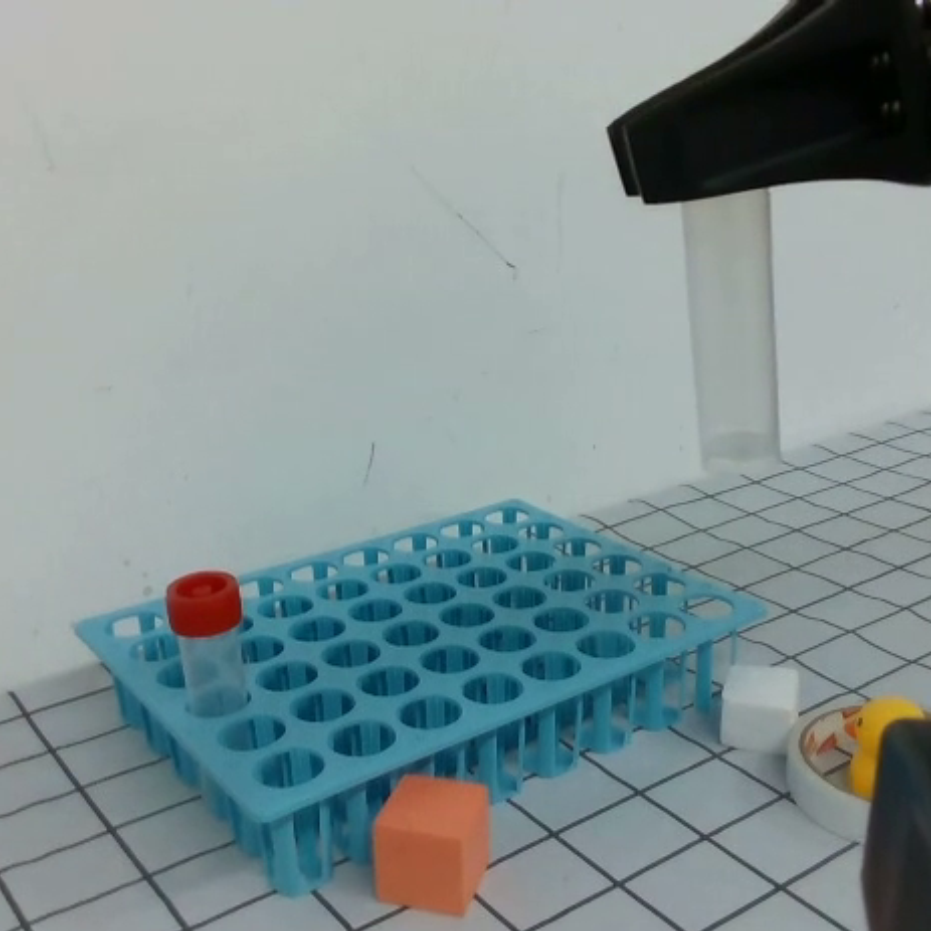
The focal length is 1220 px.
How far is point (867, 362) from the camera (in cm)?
109.3
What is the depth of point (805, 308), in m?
1.011
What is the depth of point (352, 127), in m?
0.682
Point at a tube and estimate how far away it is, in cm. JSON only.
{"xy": [732, 322], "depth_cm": 35.7}
